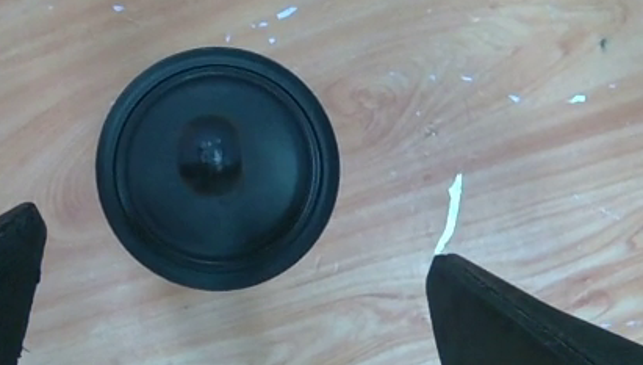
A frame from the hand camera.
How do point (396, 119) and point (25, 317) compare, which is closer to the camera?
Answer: Should be point (25, 317).
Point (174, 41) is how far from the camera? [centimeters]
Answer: It's about 27.5 centimeters away.
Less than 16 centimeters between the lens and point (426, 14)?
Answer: No.
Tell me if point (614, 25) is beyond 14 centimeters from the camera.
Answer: Yes.
